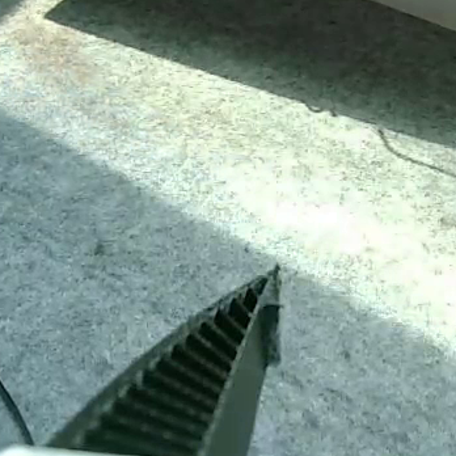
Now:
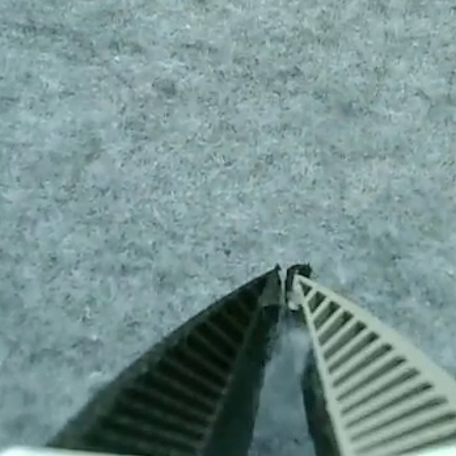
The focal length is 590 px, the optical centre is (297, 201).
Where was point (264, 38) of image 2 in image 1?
[386, 400]
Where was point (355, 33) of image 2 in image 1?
[451, 417]
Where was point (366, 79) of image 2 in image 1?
out of view
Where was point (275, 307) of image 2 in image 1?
on the gripper
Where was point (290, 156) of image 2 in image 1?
out of view
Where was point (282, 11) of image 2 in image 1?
[402, 382]
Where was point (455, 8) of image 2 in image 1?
out of view
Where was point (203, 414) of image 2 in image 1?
on the gripper
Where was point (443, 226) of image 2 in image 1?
out of view
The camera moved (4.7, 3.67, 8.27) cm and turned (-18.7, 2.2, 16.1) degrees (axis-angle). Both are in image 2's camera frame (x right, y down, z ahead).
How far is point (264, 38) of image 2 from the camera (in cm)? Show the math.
Same point in image 1: (386, 400)
Lens distortion: small
With the camera's turn undone = (386, 400) rotated by (18.7, -2.2, -16.1) degrees = (382, 175)
Shift in y = 175 - 38 = 137 px
Pixels from centre = 175 - 201 = -26 px
Depth = (focal length * move down - pixels from centre * move ahead) / shift = (590 * 3.67 - (-26) * 8.27) / 137 = (2165.3 - (-215.02)) / 137 = 2380.32 / 137 = 17.4 cm
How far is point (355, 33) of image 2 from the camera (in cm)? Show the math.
Same point in image 1: (451, 417)
Lens distortion: small
With the camera's turn undone = (451, 417) rotated by (18.7, -2.2, -16.1) degrees = (445, 173)
Shift in y = 173 - 33 = 140 px
Pixels from centre = 173 - 201 = -28 px
Depth = (focal length * move down - pixels from centre * move ahead) / shift = (590 * 3.67 - (-28) * 8.27) / 140 = (2165.3 - (-231.56)) / 140 = 2396.86 / 140 = 17.1 cm
